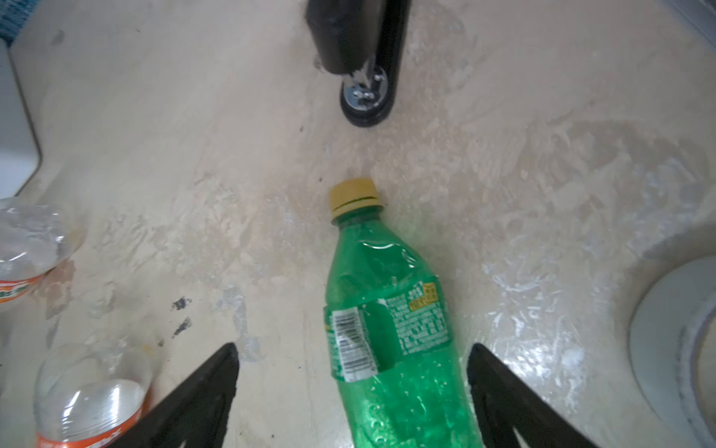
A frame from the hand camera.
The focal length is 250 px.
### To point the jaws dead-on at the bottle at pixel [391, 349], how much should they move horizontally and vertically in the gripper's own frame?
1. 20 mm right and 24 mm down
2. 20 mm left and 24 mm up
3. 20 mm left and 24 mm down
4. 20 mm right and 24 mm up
1

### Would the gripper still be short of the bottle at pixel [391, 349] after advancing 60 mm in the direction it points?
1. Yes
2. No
2

